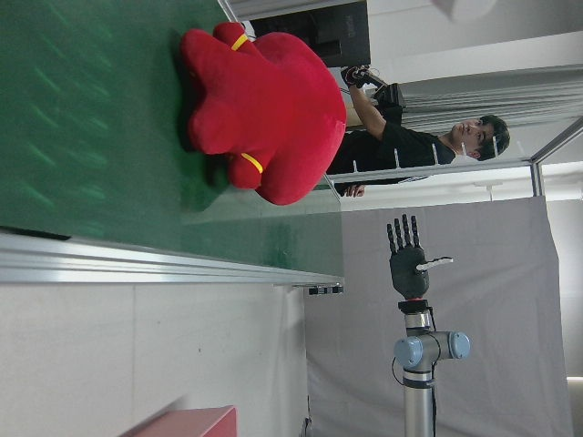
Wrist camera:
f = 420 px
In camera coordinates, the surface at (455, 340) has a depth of 1159 mm.
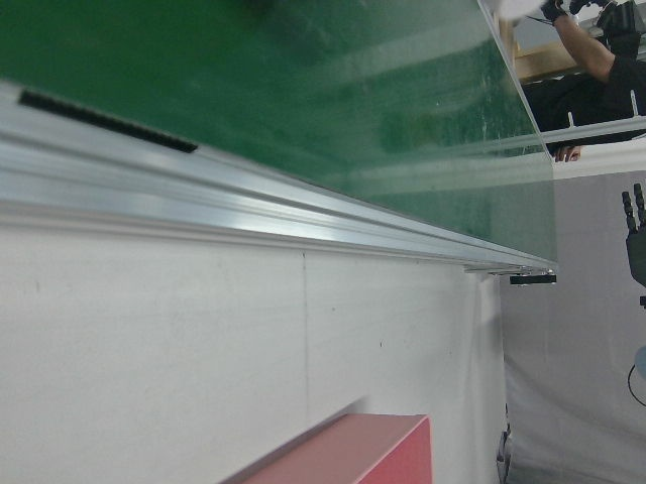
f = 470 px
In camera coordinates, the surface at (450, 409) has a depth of 1006 mm.
